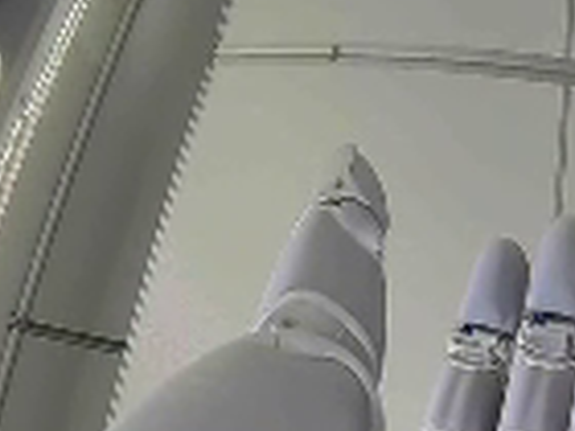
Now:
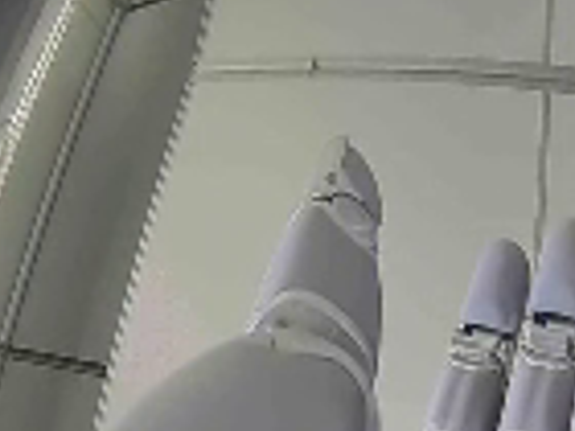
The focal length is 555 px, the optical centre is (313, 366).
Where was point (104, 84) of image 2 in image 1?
[124, 62]
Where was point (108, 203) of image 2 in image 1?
[127, 181]
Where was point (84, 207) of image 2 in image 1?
[102, 185]
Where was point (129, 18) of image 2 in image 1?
out of view
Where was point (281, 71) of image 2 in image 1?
[301, 57]
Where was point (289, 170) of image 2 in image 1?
[308, 156]
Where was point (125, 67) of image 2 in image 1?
[145, 47]
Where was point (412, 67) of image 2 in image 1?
[432, 58]
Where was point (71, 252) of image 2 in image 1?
[90, 229]
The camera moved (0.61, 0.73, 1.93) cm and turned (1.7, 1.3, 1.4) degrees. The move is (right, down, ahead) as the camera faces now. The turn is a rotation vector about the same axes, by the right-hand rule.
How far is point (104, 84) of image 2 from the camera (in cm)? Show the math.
In image 1: (124, 62)
Lens distortion: too large to triangulate
Depth by eye ≈ 184.2 cm
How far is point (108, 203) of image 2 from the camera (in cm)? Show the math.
In image 1: (127, 181)
Lens distortion: too large to triangulate
Depth by eye ≈ 171.2 cm
